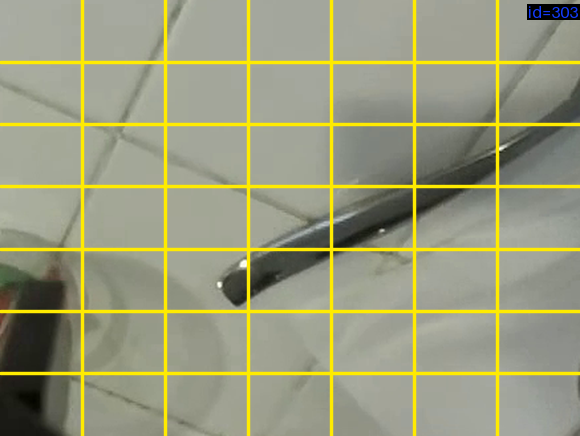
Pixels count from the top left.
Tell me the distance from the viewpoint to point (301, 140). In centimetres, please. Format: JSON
{"result_cm": 34.3}
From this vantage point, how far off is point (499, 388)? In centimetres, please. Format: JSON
{"result_cm": 35.8}
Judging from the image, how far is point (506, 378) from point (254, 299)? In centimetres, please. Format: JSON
{"result_cm": 9.4}
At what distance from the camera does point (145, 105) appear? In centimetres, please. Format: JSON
{"result_cm": 33.3}
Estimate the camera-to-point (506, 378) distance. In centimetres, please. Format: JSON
{"result_cm": 35.8}
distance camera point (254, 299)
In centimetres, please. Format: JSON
{"result_cm": 37.6}
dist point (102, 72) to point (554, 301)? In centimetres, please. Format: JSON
{"result_cm": 17.9}
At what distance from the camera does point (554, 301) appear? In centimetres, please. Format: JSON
{"result_cm": 36.3}
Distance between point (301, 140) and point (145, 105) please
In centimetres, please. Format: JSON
{"result_cm": 5.6}
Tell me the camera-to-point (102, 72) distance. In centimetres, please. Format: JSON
{"result_cm": 32.6}
